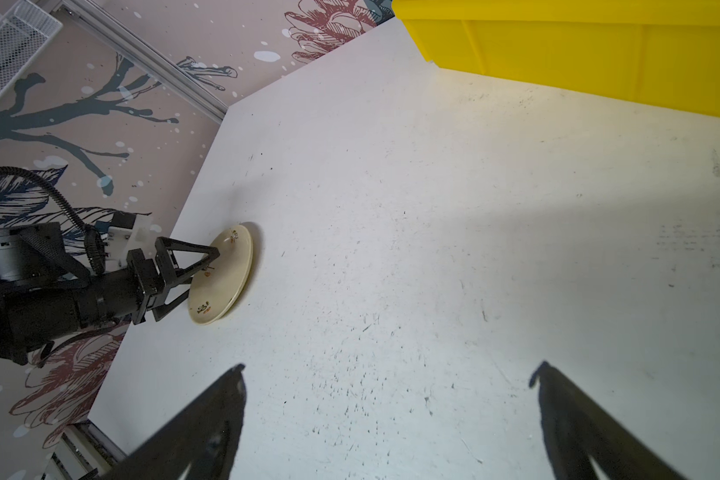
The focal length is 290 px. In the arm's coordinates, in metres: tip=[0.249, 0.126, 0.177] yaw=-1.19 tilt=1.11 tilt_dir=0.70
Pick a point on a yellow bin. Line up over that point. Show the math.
Yellow bin: pixel (700, 42)
Going straight down, the gripper lands at: (514, 399)
Error right in the picture ≈ 0.160 m
Error up in the picture ≈ 0.172 m
Picture right, in the arm's axes = (cos(yaw), sin(yaw)) = (cos(-1.19), sin(-1.19)) = (0.372, -0.928)
Picture up, in the arm's axes = (-sin(yaw), cos(yaw)) = (0.928, 0.372)
Move = error right · picture right + error up · picture up = 0.160 · (0.372, -0.928) + 0.172 · (0.928, 0.372) = (0.219, -0.084) m
New position = tip + move = (0.249, 0.126) + (0.219, -0.084) = (0.468, 0.042) m
Distance to move = √(0.219² + (-0.084)²) = 0.235 m
Lined up before the move (within 0.02 m)? 0.235 ≥ 0.02, so no
